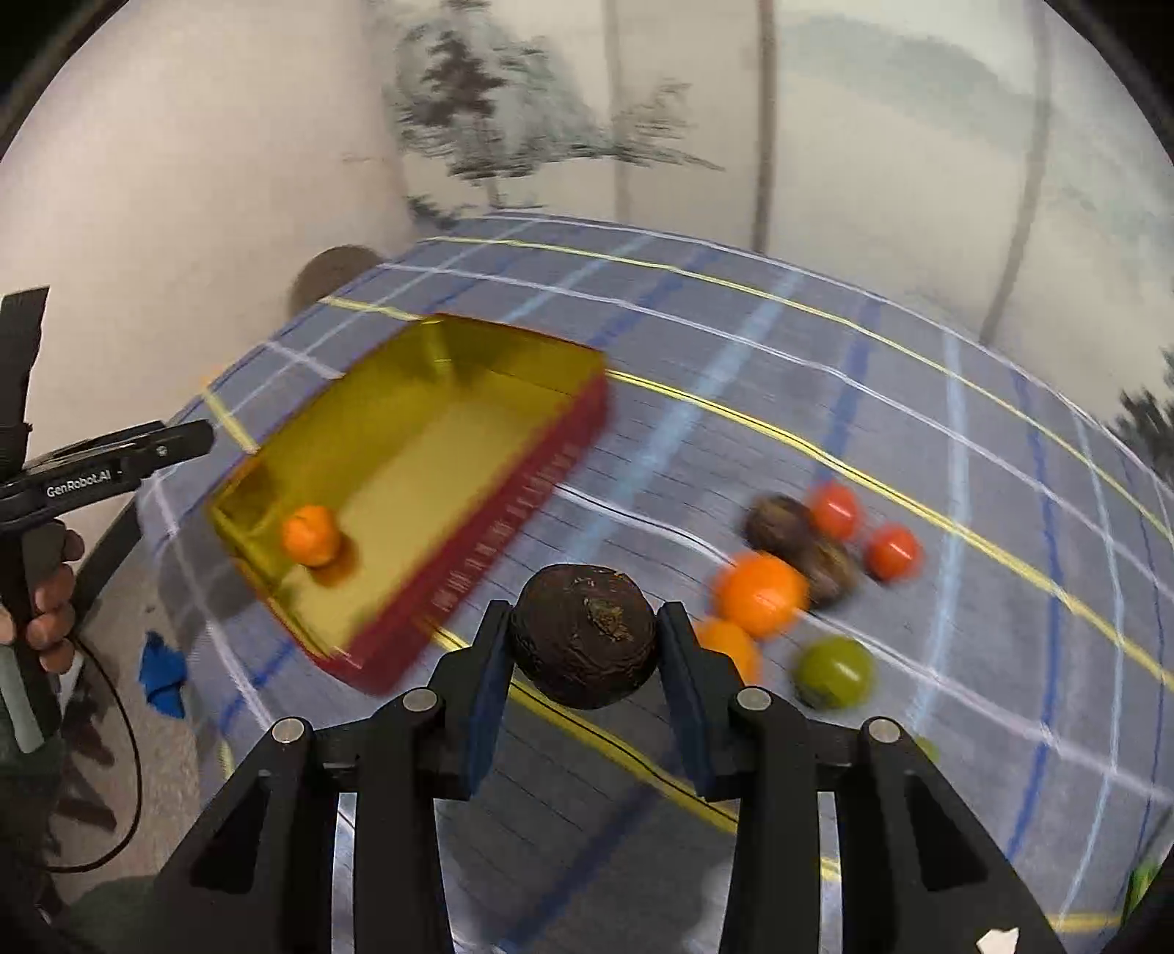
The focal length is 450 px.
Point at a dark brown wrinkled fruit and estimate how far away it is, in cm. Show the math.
Pixel: (580, 624)
Edges: (511, 636), (654, 636)
Size in pixels = 654 - 511 = 143 px
Real size ≈ 3.5 cm
Distance from the camera = focal length * real size / size in pixels = 450 * 3.5 / 143 = 11.0 cm
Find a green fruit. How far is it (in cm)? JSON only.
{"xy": [833, 671], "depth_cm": 15.3}
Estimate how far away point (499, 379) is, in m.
0.34
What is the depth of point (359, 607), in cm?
22.2
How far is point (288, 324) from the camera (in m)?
0.49
